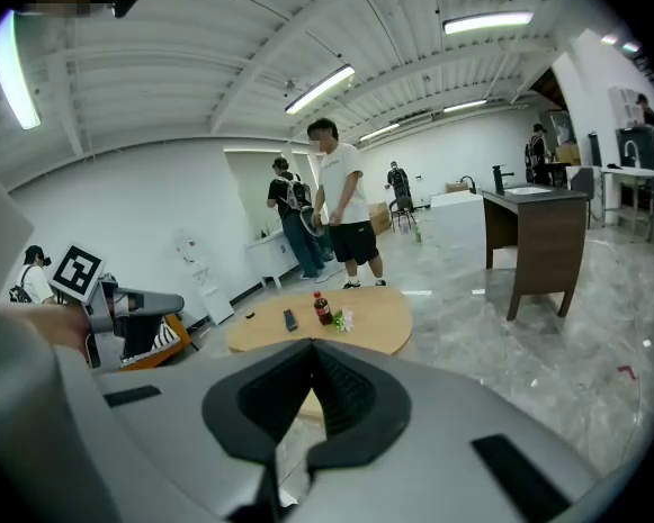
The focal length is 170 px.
distance from pixel (435, 357) to the table near (370, 319) is roughly 0.57 meters
distance from pixel (271, 154) to pixel (417, 219) is roughly 3.80 meters
distance from pixel (247, 289) to pixel (413, 183) is roughly 5.20 meters
distance from pixel (213, 222) to pixel (365, 223) is roughly 2.23 meters
The camera sees pixel (413, 183) at a depth of 4.58 meters.
